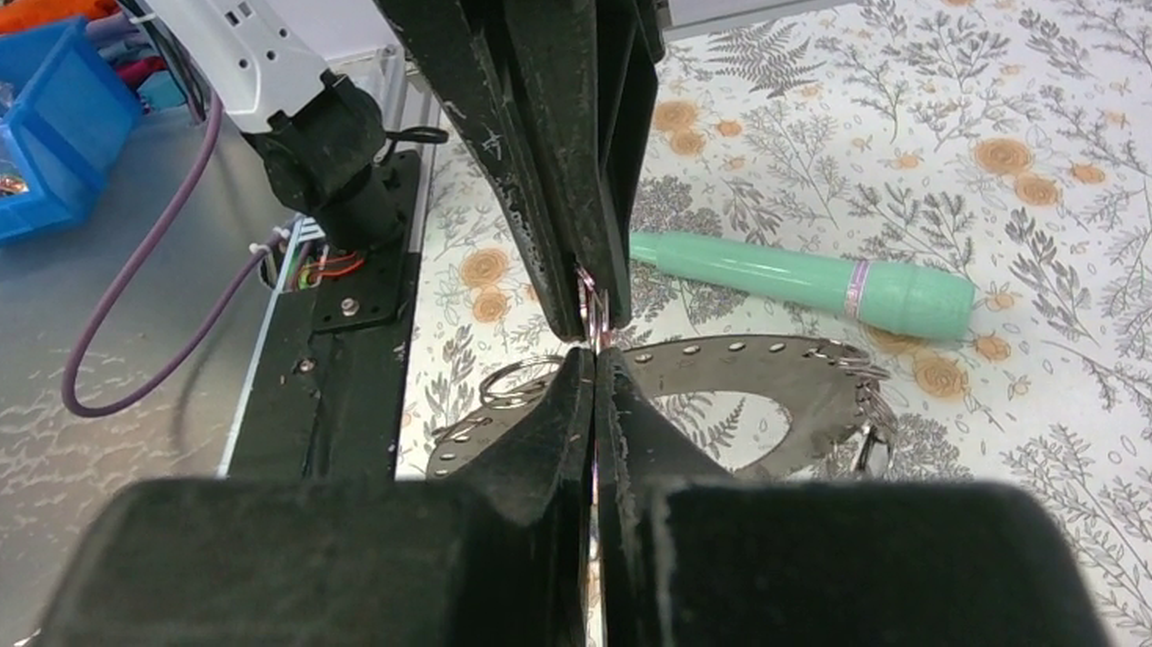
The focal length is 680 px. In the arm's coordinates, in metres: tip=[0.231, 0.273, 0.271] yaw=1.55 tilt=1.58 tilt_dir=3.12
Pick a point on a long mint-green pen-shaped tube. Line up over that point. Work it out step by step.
Long mint-green pen-shaped tube: pixel (909, 300)
Spot straight below the gripper: (699, 642)
Offset right in the image ≈ 0.145 m
Offset up in the image ≈ 0.169 m
Image right, in the arm's axes = (cos(yaw), sin(yaw)) = (cos(1.55), sin(1.55)) = (0.021, 1.000)
Image up, in the arm's axes = (-sin(yaw), cos(yaw)) = (-1.000, 0.021)
Move = offset right * image right + offset up * image up = 0.145 * (0.021, 1.000) + 0.169 * (-1.000, 0.021) = (-0.166, 0.149) m
Goal = tip + move = (0.231, 0.273) + (-0.166, 0.149) = (0.065, 0.422) m
Length of the move = sqrt((-0.166)^2 + 0.149^2) = 0.223 m
Lined up before the move (within 0.02 m)? 0.223 >= 0.02, so no
